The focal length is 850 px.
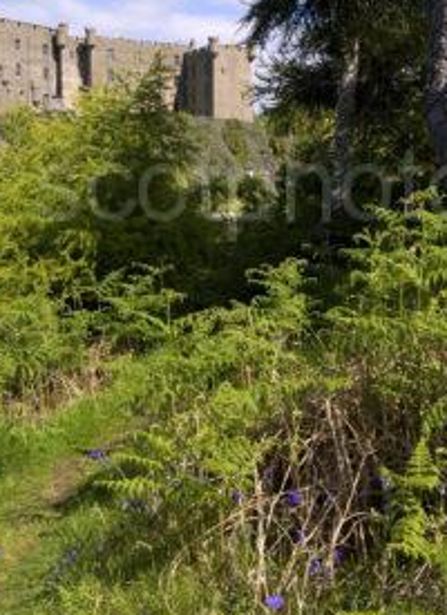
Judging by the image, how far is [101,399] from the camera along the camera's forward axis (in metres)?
7.26

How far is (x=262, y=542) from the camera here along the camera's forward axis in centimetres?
382

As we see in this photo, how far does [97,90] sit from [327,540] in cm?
843

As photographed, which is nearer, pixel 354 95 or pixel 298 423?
pixel 298 423

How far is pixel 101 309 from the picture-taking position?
9.14 metres

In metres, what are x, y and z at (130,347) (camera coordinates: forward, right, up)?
(8.77, -0.93, -0.39)

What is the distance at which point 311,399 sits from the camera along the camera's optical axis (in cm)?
450

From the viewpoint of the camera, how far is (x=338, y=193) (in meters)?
11.1

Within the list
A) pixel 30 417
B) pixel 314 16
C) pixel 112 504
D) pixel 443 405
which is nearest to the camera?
pixel 443 405

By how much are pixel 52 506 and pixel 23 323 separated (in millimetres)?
2997

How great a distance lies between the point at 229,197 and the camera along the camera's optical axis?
12116 millimetres

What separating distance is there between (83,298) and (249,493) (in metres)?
5.99

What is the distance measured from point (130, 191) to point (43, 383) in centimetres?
346

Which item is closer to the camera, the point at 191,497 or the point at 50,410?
the point at 191,497

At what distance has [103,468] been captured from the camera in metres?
5.77

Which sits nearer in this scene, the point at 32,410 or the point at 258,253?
the point at 32,410

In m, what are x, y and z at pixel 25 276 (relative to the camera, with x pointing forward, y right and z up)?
(9.09, -2.08, 0.35)

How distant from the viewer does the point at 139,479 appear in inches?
166

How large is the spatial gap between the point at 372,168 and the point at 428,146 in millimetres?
828

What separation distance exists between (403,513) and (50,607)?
6.12 ft

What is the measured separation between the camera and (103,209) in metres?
10.2

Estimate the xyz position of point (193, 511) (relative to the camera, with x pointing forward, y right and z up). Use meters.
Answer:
(4.41, -0.15, -1.00)

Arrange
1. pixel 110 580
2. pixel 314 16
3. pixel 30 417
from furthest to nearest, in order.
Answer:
pixel 314 16 > pixel 30 417 > pixel 110 580
